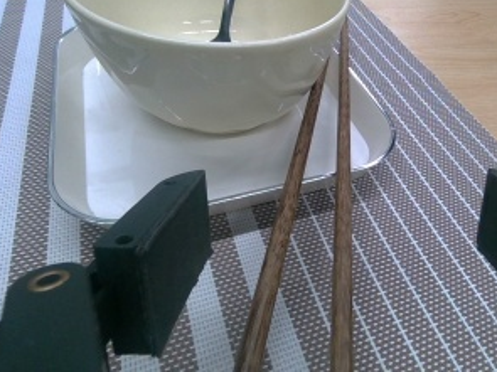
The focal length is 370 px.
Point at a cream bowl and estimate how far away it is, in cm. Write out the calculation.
Position in the image: (216, 88)
Endpoints: (91, 50), (332, 50)
Size in the image = 332 - 91 = 241 px
Actual size ≈ 9.7 cm
Distance from the camera = focal length · actual size / size in the image = 370 · 9.7 / 241 = 14.9 cm
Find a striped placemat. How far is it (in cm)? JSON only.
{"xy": [442, 318], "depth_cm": 14.0}
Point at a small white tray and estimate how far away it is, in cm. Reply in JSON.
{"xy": [117, 148], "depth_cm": 17.0}
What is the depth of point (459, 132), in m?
0.218
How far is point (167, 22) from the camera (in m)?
0.200
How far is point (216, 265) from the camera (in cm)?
14.2
